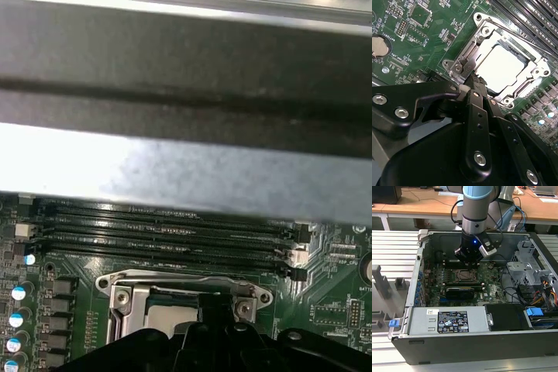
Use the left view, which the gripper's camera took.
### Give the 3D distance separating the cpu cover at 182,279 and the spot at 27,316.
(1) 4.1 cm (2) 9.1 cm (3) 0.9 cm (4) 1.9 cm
(2)

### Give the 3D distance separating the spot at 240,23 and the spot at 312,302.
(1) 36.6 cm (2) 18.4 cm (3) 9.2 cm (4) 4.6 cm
(2)

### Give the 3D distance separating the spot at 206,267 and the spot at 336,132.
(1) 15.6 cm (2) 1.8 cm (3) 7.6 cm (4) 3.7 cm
(1)

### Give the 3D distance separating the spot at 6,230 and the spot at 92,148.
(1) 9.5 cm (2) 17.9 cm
(2)

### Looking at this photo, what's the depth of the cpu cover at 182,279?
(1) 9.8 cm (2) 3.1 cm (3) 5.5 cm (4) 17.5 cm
(4)

